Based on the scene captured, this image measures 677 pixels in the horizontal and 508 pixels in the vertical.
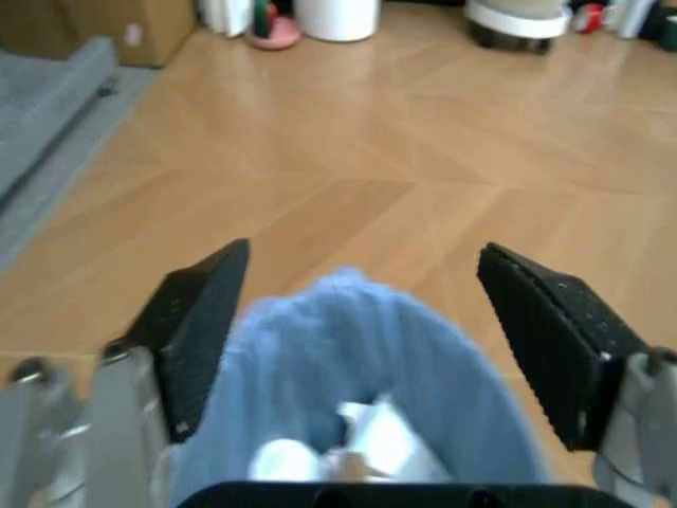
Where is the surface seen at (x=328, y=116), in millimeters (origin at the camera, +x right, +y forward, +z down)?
(-24, 993, -302)

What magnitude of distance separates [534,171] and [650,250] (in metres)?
0.271

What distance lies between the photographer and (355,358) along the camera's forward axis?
0.322 metres

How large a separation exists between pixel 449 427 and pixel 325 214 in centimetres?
50.7

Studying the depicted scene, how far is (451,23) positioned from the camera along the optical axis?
1.560 m

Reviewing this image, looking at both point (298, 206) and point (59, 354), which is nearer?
point (59, 354)

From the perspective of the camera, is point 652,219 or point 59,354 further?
point 652,219

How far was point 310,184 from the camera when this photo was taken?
805mm

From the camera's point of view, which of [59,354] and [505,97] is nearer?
[59,354]

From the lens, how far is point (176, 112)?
967mm

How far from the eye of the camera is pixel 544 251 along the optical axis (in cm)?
71.6

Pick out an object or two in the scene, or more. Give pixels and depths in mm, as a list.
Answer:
- blue bag (349, 360): 324 mm

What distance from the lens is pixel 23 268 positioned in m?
0.619

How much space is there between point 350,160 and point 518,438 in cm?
70.3

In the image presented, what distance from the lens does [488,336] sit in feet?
1.934

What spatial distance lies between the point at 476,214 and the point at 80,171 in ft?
3.004

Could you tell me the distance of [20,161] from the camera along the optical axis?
2.301ft

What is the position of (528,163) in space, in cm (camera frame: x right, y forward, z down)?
(51.2, 90.9, -18.4)
